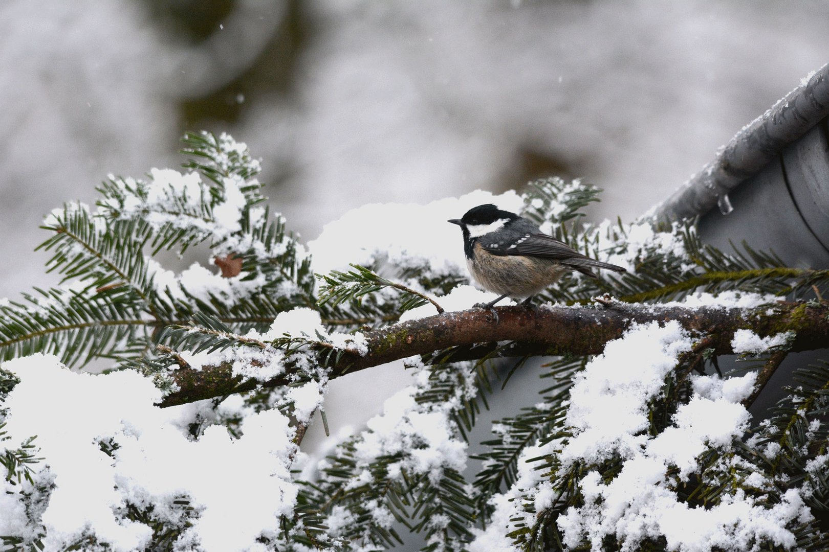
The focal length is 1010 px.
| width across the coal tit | 56 millimeters |
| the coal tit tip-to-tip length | 106 millimeters |
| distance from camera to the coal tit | 593 millimeters |
